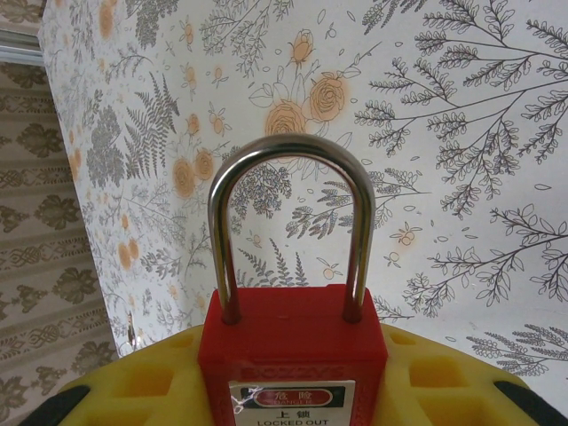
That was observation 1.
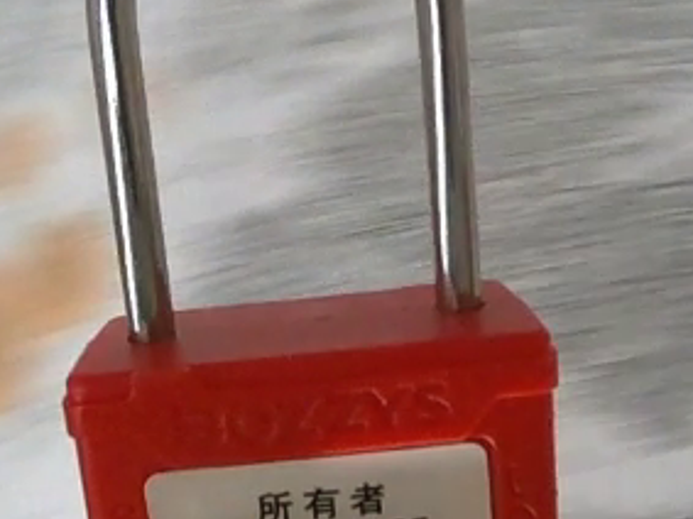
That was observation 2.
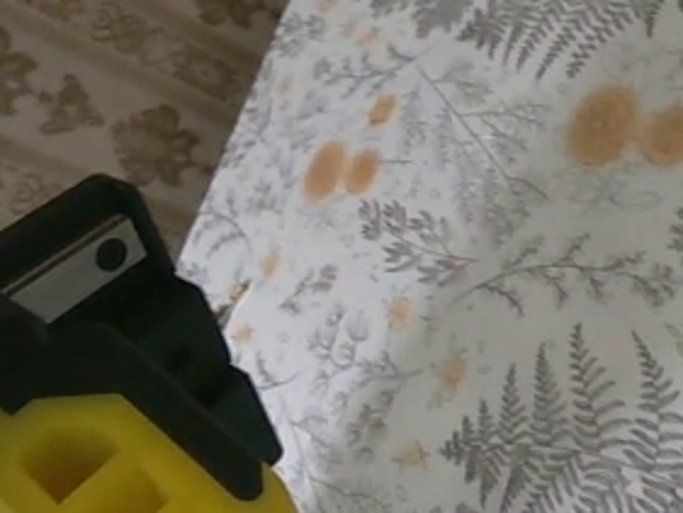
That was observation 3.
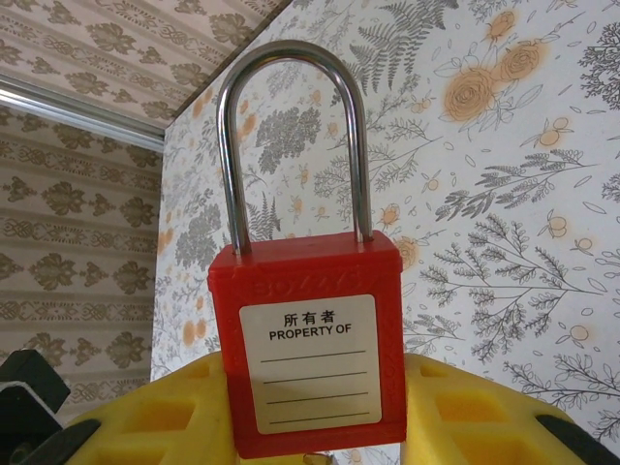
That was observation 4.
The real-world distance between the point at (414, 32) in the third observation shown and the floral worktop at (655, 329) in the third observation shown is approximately 273 mm.
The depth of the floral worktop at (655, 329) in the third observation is 356 mm.
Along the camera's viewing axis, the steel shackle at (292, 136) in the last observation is 473 mm out.
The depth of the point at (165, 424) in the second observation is 75 mm.
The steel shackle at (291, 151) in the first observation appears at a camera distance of 64 mm.
